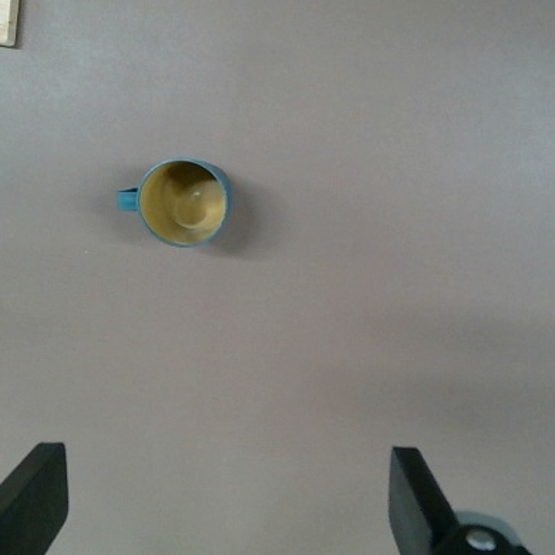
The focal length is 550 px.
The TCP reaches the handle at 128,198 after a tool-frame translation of 0.126 m to the left, 0.074 m up and 0.398 m forward.
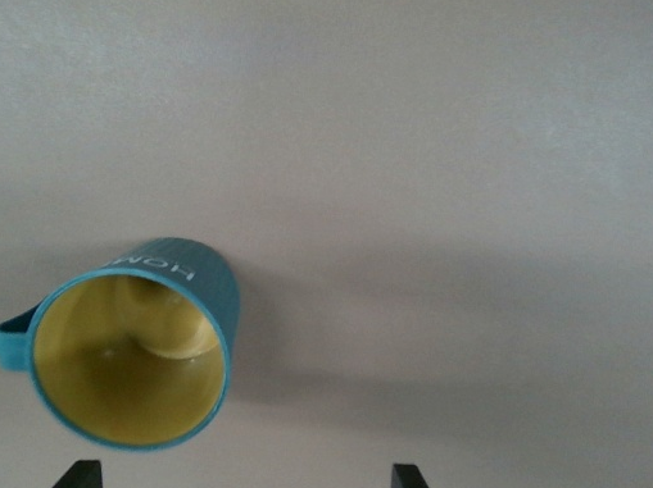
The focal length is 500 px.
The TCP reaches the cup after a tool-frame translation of 0.080 m to the left, 0.013 m up and 0.127 m forward.
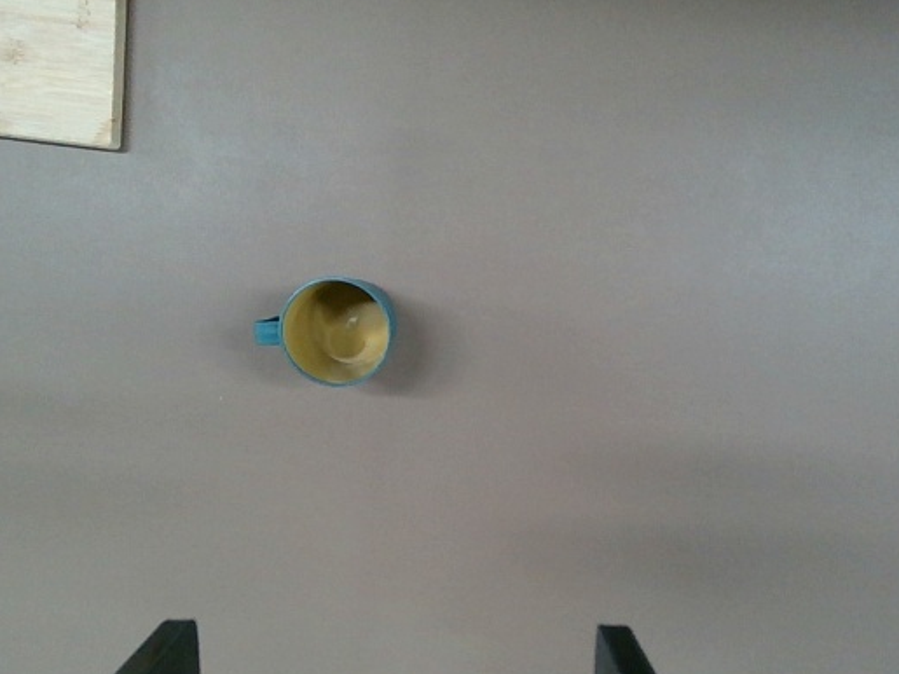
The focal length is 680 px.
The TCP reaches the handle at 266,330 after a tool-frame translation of 0.125 m to the left, 0.066 m up and 0.366 m forward.
